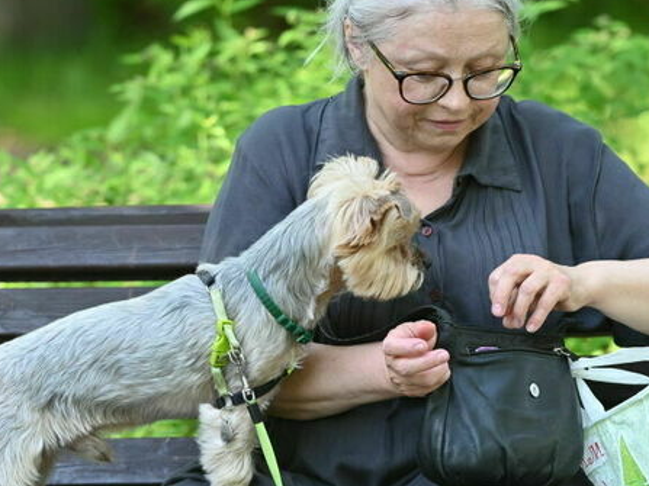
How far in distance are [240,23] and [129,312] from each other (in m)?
24.5

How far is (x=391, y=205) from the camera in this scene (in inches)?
255

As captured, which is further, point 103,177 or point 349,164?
point 103,177

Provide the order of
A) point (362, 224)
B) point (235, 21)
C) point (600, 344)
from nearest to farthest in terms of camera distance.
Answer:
1. point (362, 224)
2. point (600, 344)
3. point (235, 21)

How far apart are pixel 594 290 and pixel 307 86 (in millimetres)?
3604

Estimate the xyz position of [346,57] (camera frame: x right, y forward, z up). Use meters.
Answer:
(0.05, 7.41, 0.43)

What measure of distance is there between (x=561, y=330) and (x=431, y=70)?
2.28ft

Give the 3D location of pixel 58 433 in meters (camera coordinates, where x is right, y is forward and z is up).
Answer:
(-0.57, 6.89, -0.41)

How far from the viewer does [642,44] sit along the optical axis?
10761mm

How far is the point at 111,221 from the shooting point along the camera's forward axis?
27.0 ft

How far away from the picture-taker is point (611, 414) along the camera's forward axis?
262 inches

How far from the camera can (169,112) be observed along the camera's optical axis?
10.8 meters

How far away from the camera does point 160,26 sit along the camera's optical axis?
36.0 m

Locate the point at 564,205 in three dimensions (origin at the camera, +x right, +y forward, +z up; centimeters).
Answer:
(54, 719, 8)

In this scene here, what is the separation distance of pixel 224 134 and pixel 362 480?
11.3ft

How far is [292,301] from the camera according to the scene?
6686 millimetres

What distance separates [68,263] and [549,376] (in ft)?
6.21

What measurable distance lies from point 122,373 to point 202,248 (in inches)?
25.8

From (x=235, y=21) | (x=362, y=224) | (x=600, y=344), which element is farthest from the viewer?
(x=235, y=21)

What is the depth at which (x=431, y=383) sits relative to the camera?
6.47m

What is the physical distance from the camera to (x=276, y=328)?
22.0 feet

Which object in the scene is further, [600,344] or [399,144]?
[600,344]

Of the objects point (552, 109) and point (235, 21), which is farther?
point (235, 21)
